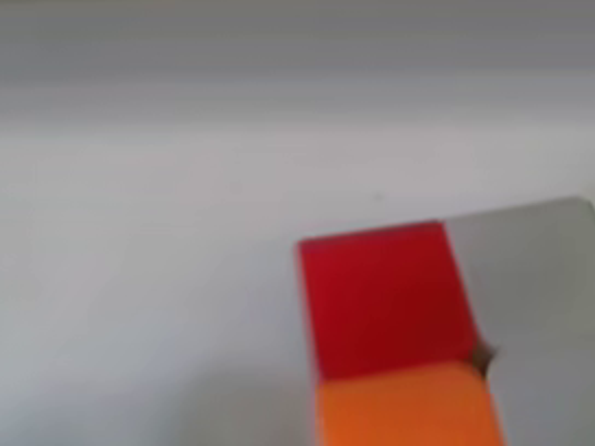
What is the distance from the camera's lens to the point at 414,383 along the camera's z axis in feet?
0.358

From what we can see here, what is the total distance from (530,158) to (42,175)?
139mm

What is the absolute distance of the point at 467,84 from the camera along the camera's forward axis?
21.8 centimetres

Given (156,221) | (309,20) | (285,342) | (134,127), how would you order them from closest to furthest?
1. (285,342)
2. (156,221)
3. (134,127)
4. (309,20)

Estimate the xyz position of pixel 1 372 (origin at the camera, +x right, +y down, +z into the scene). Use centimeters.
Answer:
(-7.1, 3.6, 17.3)

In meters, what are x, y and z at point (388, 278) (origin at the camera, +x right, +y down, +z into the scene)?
(0.015, 0.009, 0.121)

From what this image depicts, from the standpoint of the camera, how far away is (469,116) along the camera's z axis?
210mm

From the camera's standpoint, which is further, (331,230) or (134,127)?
(134,127)

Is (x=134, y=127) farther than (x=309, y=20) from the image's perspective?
No

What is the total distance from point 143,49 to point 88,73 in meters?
0.019

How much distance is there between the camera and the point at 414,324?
116mm

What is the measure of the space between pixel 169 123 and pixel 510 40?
110 millimetres

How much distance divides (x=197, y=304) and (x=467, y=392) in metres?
0.088

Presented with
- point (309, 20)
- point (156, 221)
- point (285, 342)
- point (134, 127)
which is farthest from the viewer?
point (309, 20)

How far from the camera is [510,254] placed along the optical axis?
0.123 m

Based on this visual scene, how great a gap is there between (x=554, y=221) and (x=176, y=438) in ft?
0.307

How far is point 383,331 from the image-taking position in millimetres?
115

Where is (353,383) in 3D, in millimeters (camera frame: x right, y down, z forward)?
(9, 25, 110)

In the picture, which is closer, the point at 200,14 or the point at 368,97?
the point at 368,97

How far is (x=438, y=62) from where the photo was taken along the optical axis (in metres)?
0.224

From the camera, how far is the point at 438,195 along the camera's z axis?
194mm

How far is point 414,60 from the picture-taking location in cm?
22.5
